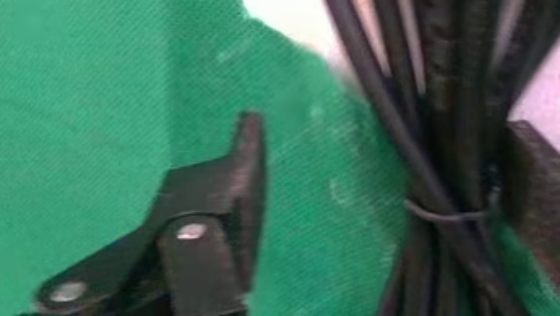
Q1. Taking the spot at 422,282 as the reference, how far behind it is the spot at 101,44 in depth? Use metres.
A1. The depth offset of the spot at 101,44 relative to the spot at 422,282 is 0.041 meters.

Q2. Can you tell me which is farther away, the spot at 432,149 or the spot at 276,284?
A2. Measured from the camera, the farther of the spot at 432,149 and the spot at 276,284 is the spot at 276,284.

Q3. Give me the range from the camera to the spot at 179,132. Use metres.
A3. The distance between the lens and the spot at 179,132 is 0.205 meters.

